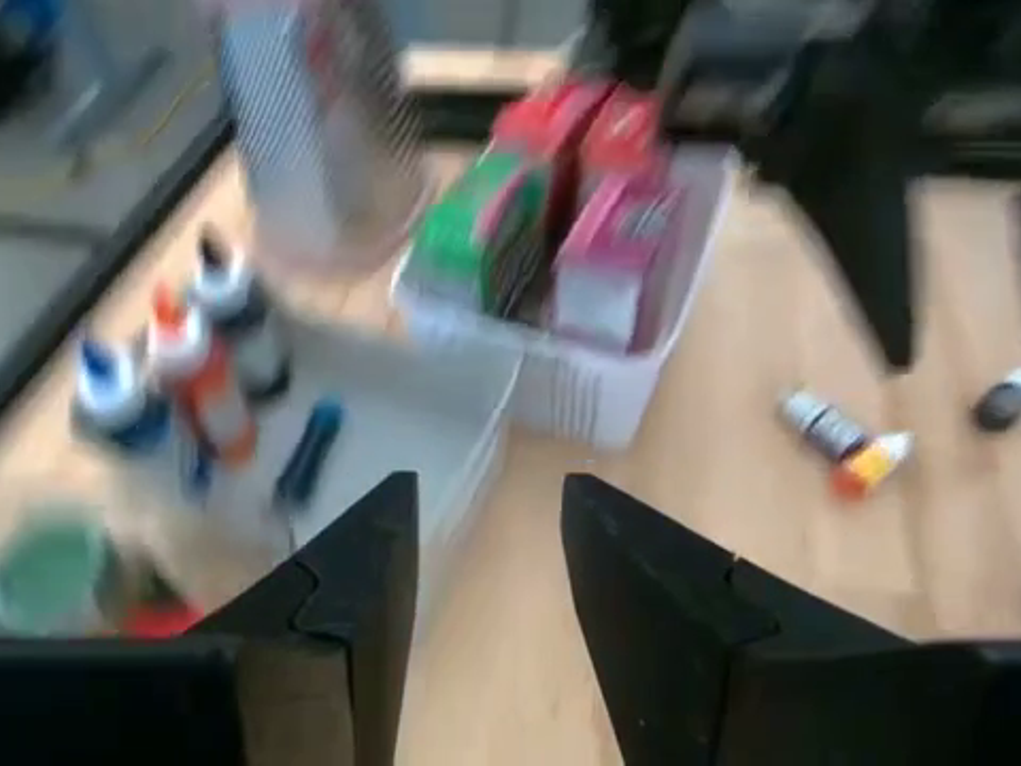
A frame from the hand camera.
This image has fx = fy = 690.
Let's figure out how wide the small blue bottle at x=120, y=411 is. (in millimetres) 48 mm
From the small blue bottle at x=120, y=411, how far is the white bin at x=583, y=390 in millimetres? 222 mm
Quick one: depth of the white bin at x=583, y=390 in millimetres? 337 mm
